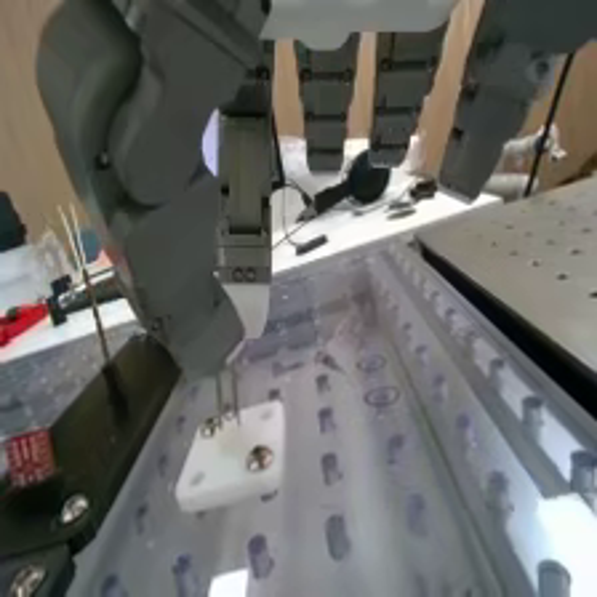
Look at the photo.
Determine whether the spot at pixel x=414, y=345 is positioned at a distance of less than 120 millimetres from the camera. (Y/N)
N
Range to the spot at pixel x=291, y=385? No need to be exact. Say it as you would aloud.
one hundred eighty-eight millimetres
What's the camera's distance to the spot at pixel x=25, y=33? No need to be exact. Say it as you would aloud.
two thousand three hundred ninety-four millimetres
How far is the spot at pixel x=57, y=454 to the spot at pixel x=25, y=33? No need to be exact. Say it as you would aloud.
three thousand one hundred eleven millimetres
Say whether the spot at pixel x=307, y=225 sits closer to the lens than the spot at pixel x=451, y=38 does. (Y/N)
Y
